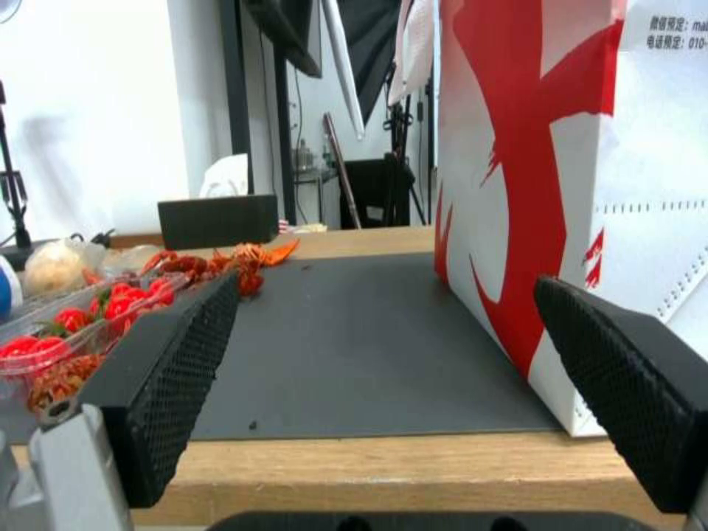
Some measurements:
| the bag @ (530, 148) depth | 20.3 centimeters |
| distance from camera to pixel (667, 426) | 7.4 centimeters |
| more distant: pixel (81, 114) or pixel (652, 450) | pixel (81, 114) |
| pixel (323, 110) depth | 265.5 centimeters |
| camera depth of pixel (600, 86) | 14.7 centimeters |
